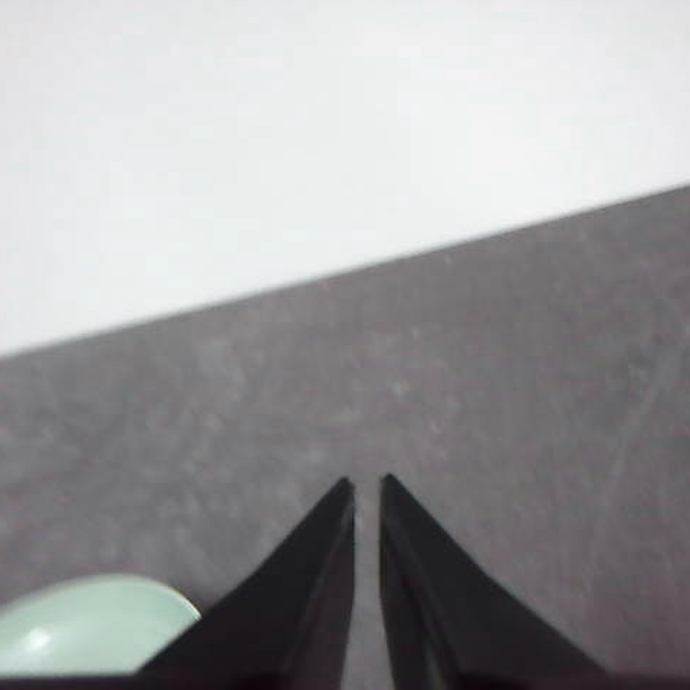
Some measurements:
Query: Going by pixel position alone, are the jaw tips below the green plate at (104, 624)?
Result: No.
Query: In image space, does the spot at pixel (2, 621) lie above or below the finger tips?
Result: Below.
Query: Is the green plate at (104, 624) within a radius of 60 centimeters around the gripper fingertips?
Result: Yes.
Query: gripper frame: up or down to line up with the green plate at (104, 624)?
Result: Down.
